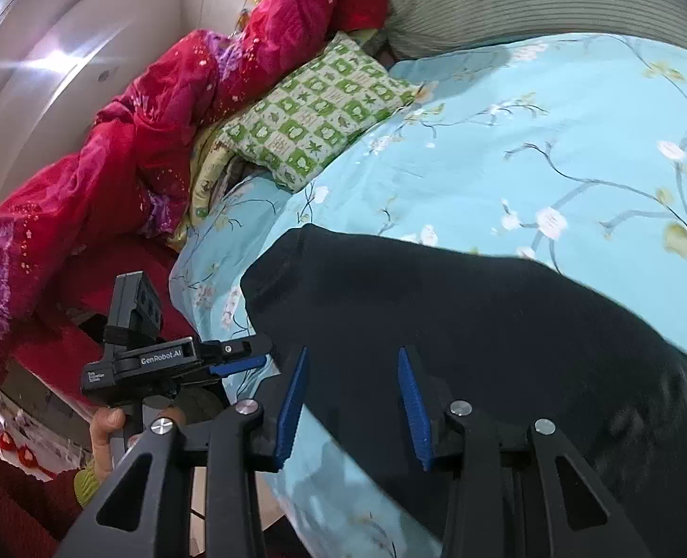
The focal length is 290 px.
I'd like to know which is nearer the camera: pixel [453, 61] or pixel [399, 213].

pixel [399, 213]

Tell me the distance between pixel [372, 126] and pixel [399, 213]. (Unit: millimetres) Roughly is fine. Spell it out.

two hundred eighty-four millimetres

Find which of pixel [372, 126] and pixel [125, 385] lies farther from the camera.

pixel [372, 126]

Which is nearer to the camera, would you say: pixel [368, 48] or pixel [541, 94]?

pixel [541, 94]

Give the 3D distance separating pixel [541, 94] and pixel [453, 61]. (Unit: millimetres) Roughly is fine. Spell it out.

two hundred seventy millimetres

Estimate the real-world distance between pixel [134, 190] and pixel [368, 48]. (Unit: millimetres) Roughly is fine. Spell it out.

six hundred twenty-five millimetres

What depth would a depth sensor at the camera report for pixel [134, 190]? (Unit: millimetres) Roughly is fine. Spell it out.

four hundred twenty-six millimetres

